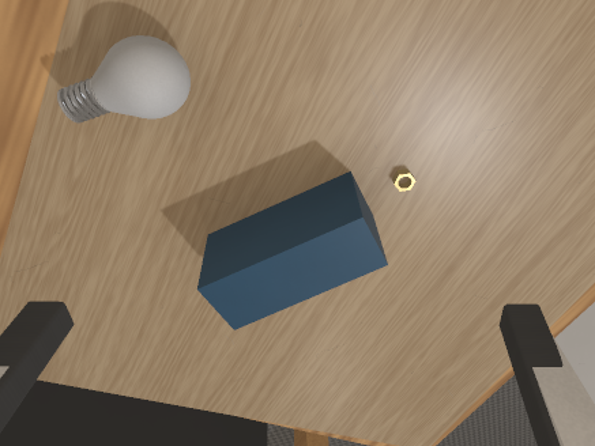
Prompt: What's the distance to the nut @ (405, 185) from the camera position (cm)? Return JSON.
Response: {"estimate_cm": 23.5}

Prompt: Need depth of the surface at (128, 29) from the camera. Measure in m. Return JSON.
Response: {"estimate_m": 0.196}

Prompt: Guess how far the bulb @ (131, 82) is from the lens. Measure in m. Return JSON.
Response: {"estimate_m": 0.177}

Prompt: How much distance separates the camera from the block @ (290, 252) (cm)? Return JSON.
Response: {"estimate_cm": 20.9}

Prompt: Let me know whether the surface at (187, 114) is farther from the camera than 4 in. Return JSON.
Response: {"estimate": true}

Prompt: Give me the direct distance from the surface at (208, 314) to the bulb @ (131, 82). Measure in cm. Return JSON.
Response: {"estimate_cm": 14.7}

